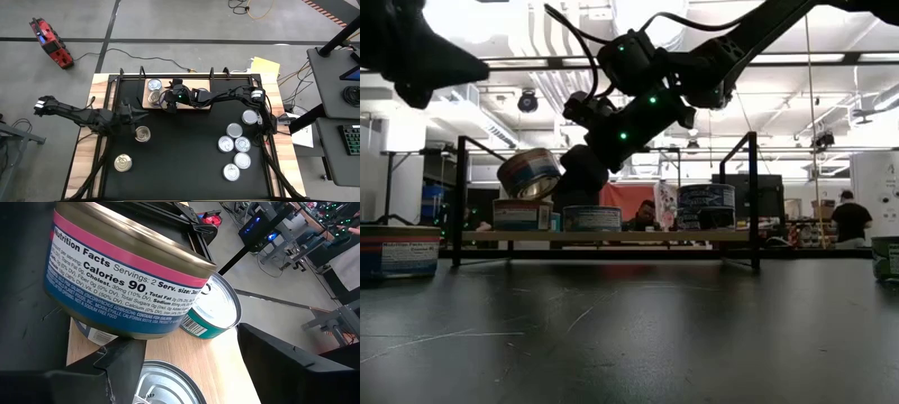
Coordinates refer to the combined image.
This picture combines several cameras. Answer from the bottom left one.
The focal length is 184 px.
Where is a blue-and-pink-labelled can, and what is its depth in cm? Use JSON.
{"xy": [129, 275], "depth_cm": 6.7}
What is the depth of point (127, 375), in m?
0.08
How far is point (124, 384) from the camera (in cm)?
7.2
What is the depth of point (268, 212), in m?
2.72
